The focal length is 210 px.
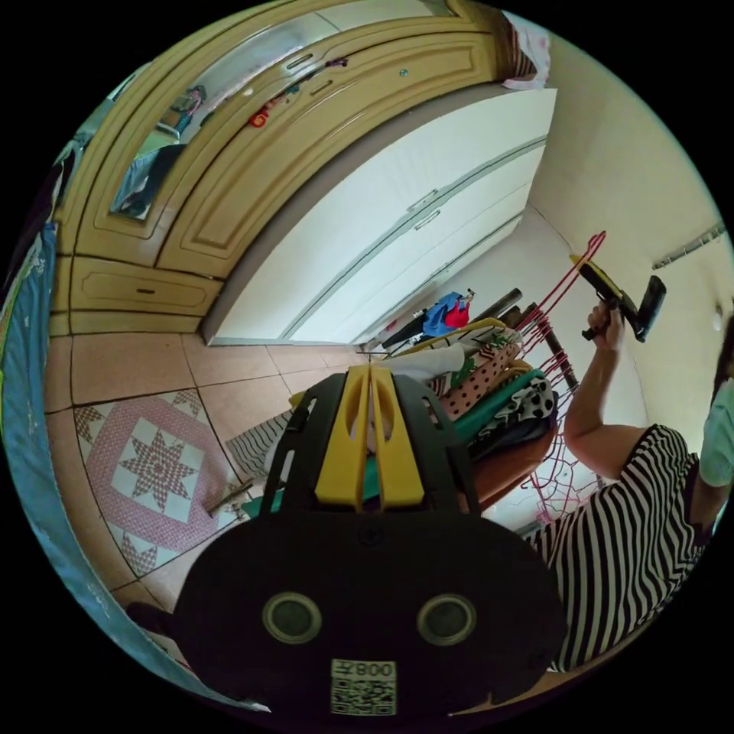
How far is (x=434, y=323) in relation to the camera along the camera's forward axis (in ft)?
7.48

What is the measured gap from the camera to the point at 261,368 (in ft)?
4.39

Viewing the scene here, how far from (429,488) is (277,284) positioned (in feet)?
3.86

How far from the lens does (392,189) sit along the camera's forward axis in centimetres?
79.7

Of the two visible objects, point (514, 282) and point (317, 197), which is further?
point (514, 282)

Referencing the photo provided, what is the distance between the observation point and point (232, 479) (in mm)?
784

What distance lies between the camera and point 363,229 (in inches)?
38.59

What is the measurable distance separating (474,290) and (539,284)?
876 millimetres

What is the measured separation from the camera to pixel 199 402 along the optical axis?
0.84m

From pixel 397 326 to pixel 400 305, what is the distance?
1.563ft

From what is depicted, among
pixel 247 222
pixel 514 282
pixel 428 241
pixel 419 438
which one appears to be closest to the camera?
pixel 419 438

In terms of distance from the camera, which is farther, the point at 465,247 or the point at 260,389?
the point at 465,247

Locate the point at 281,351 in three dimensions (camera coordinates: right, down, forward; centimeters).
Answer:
(-72.9, -16.7, 162.4)

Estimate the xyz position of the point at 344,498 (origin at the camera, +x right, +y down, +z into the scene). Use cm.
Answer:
(-0.9, 4.0, 6.1)

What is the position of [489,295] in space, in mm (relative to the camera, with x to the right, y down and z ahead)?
(1441, -941, 2312)

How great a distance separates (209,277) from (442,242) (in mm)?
1657

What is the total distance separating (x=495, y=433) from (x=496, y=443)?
0.02 meters

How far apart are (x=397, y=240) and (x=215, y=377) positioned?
1362 mm

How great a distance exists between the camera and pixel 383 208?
89.6 cm

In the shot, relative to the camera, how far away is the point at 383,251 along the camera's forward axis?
126.0 cm

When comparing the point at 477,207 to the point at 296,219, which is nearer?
the point at 296,219

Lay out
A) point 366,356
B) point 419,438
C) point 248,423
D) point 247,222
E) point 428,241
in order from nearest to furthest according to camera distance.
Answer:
point 419,438
point 247,222
point 248,423
point 428,241
point 366,356

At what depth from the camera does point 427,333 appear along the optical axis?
237.2 centimetres
